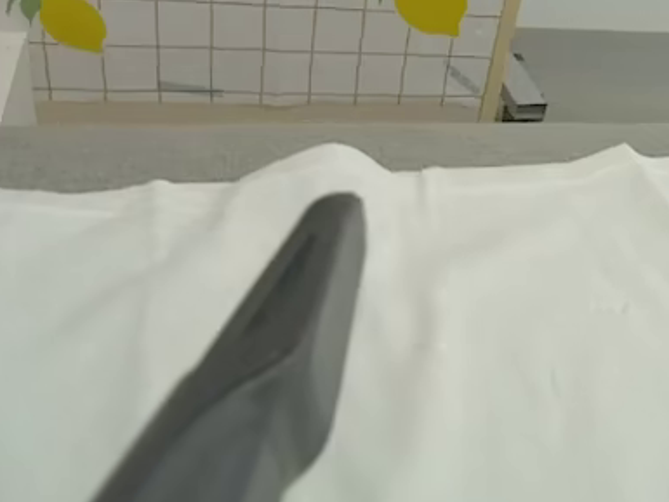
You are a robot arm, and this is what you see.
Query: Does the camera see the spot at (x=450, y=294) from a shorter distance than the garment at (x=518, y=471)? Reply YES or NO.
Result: NO
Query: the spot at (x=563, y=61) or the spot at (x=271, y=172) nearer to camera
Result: The spot at (x=271, y=172) is nearer.
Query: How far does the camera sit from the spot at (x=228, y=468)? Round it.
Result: It's 8 cm away.
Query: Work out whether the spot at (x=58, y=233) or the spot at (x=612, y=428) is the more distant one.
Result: The spot at (x=58, y=233) lies farther out.
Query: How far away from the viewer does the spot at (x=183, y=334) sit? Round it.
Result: 26 cm.
